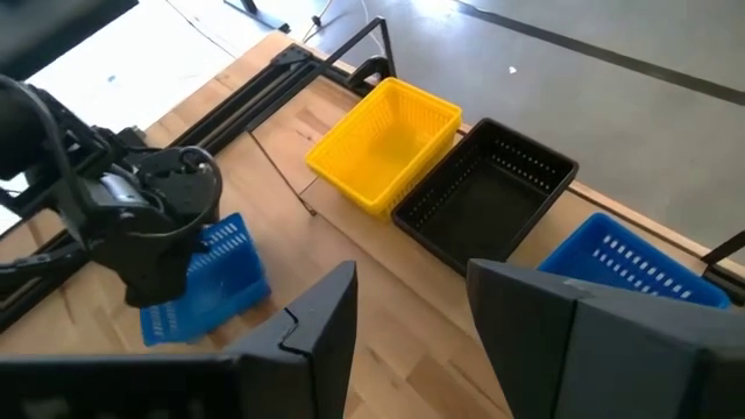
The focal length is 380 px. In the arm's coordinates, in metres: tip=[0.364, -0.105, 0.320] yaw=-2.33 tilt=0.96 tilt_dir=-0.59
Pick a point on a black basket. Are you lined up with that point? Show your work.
Black basket: pixel (483, 191)
Going straight down, the gripper lands at: (469, 402)
Gap right in the picture ≈ 0.047 m
Gap up in the picture ≈ 0.225 m
Picture right, in the arm's axes = (cos(yaw), sin(yaw)) = (cos(-2.33), sin(-2.33)) = (-0.688, -0.725)
Picture up, in the arm's axes = (-sin(yaw), cos(yaw)) = (0.725, -0.688)
Move = gap right * picture right + gap up * picture up = 0.047 * (-0.688, -0.725) + 0.225 * (0.725, -0.688) = (0.131, -0.189) m
Target = tip + move = (0.364, -0.105) + (0.131, -0.189) = (0.495, -0.294) m
Distance to move = sqrt(0.131^2 + (-0.189)^2) = 0.230 m
Lined up (within 0.02 m)? 0.230 >= 0.02, so no
